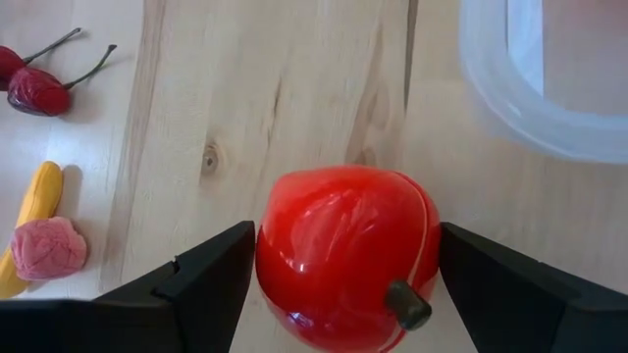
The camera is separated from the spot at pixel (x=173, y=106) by 15.0 centimetres.
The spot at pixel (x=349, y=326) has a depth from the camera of 8.3 centimetres.
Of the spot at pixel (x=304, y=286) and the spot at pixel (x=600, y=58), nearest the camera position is the spot at pixel (x=304, y=286).
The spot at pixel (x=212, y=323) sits 7.4 centimetres from the camera.
